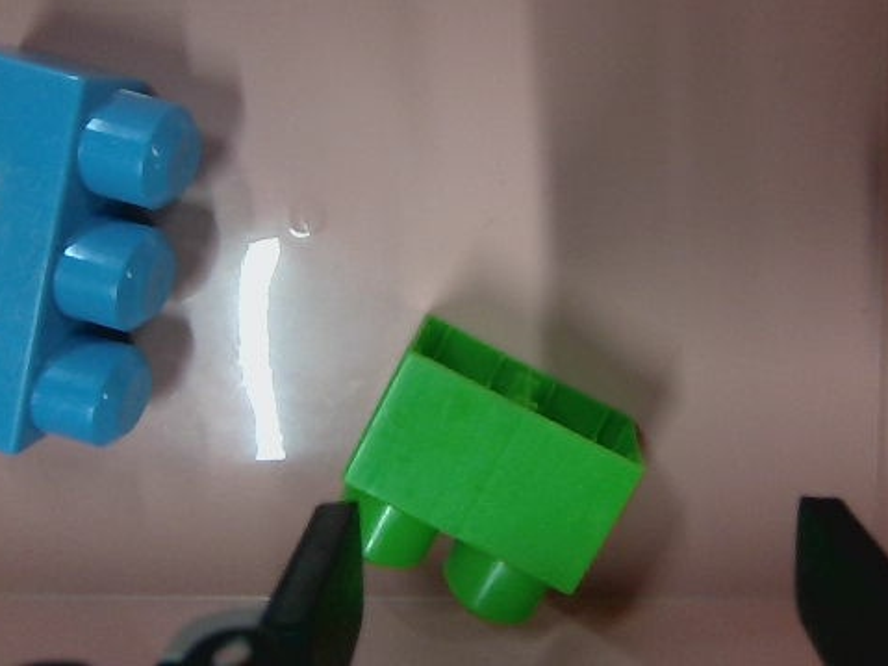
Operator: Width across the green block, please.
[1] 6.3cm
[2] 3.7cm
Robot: [1]
